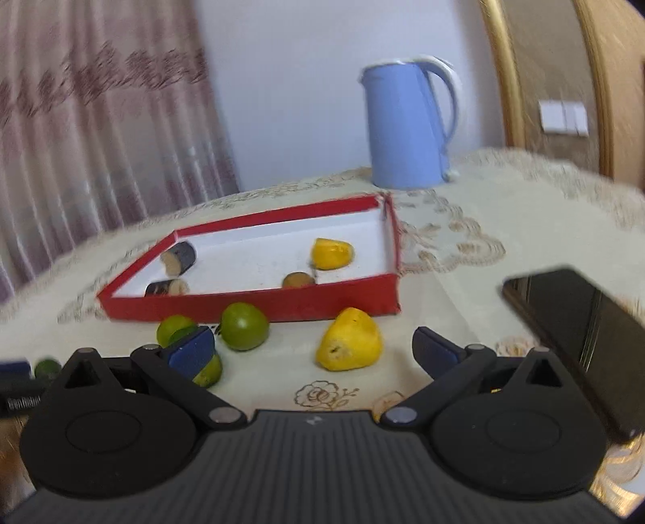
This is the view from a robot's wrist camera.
What's nearer the camera in this picture, the spot at <192, 365> or the spot at <210, 134>?
Answer:
the spot at <192, 365>
What distance is the spot at <373, 406> from the camera at?
Answer:
~13.7 centimeters
Say the depth of the spot at <524, 48>.
Answer:
~56.3 centimeters
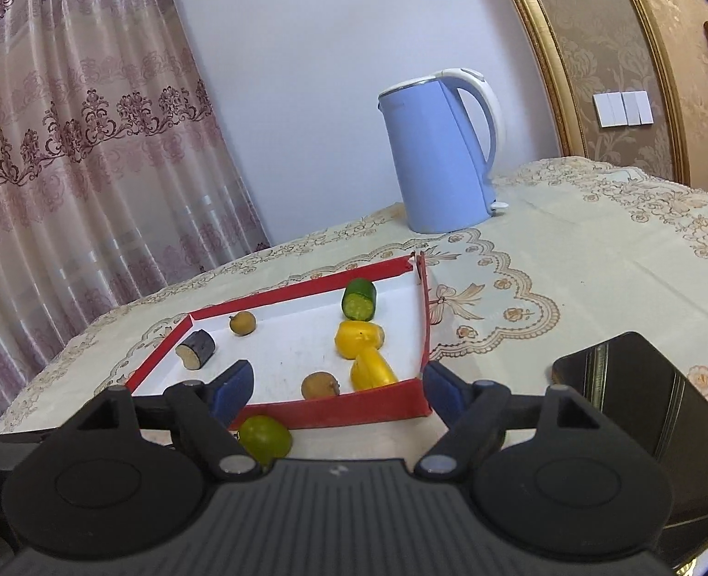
What's nearer the camera in this picture, the spot at <215, 80> or the spot at <116, 298>?
Answer:
the spot at <116, 298>
What distance is the spot at <227, 182> from the camera at?
Answer:
~137.2 centimeters
Say the depth of the spot at <579, 67>.
Answer:
~59.1 centimeters
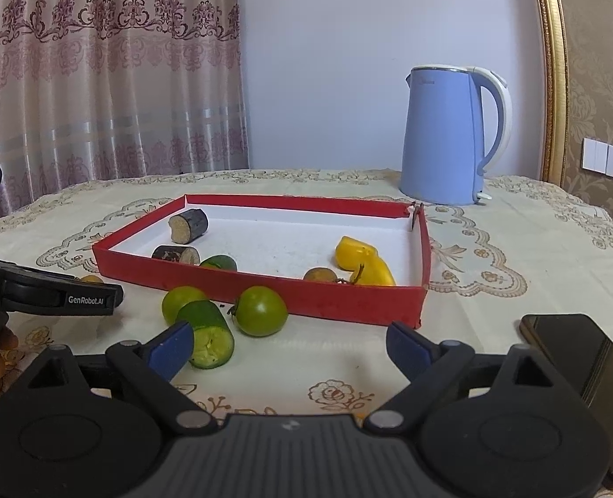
What's nearer the camera in this picture, the spot at <46, 33> or the spot at <54, 222>?
Answer:
the spot at <54, 222>
What distance is the spot at <269, 96> from the camera at?
Answer:
~130.3 centimeters
Say the depth of the spot at <200, 44>.
Answer:
~113.8 centimeters
